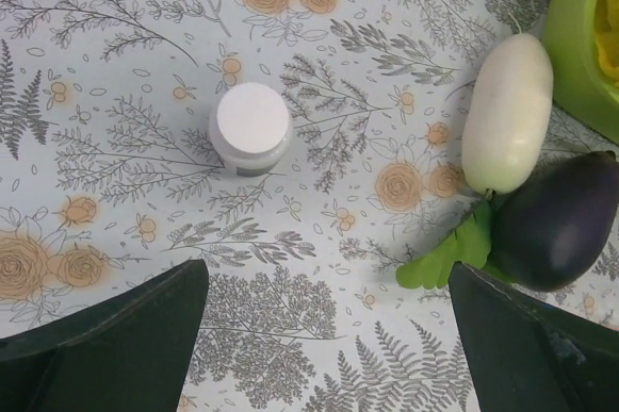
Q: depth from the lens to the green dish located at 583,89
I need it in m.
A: 0.310 m
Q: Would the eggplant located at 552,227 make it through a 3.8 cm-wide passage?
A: no
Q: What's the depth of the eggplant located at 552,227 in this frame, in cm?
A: 29.0 cm
